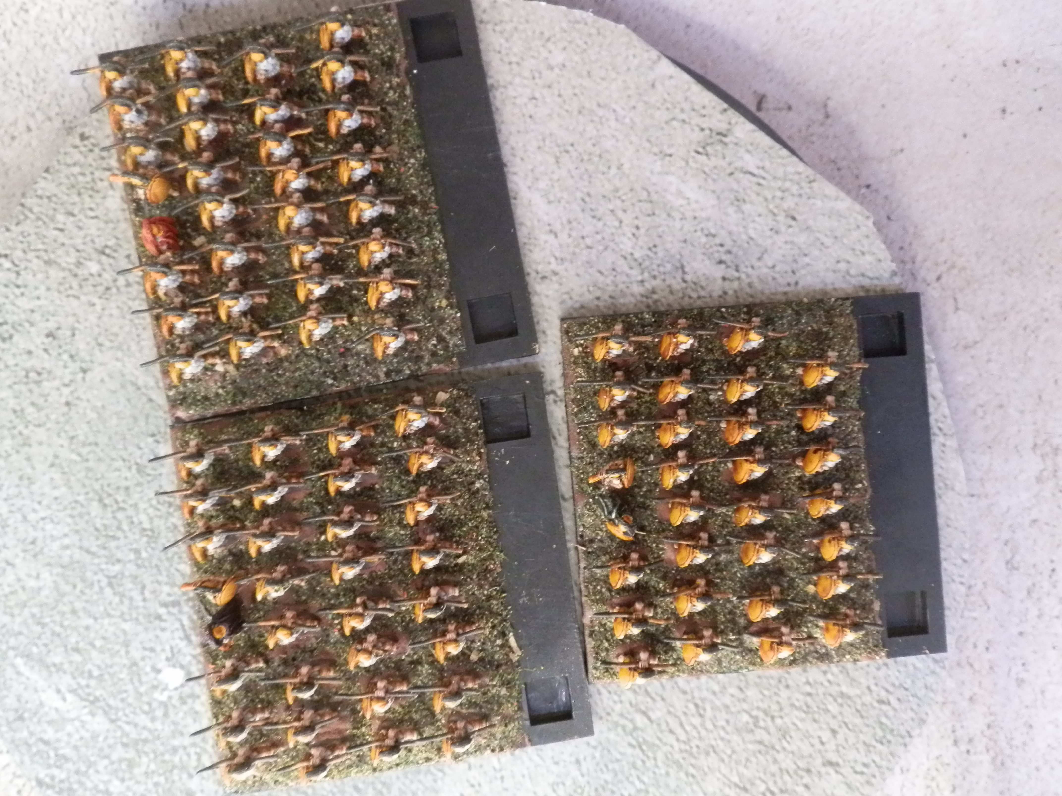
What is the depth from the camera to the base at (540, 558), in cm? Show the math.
Opposite edges: (509, 376), (562, 740)
True span across the line of sight ≈ 6.1 cm
Span in the image = sqrt((562 - 509)^2 + (740 - 376)^2) = 368 px
Focal length ≈ 860 px
Depth = focal length * true span / span in the image = 860 * 6.1 / 368 = 14.3 cm
